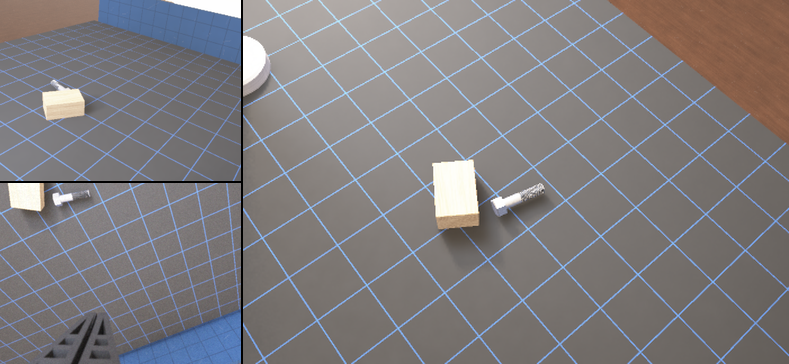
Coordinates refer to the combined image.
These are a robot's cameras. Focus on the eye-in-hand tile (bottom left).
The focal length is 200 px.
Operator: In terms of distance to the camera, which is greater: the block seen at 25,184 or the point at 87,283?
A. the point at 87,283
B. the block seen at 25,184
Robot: A. the point at 87,283
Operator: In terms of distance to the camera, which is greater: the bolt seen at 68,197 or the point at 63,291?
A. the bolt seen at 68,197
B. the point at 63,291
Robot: B. the point at 63,291
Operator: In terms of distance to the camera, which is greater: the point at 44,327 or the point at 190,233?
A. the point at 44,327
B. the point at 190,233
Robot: A. the point at 44,327
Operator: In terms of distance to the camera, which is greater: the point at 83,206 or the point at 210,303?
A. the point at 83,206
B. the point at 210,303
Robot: B. the point at 210,303
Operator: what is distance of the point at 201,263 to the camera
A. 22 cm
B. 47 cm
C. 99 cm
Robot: B. 47 cm
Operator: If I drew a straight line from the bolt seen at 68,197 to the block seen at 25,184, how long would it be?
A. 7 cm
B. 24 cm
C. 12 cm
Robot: A. 7 cm
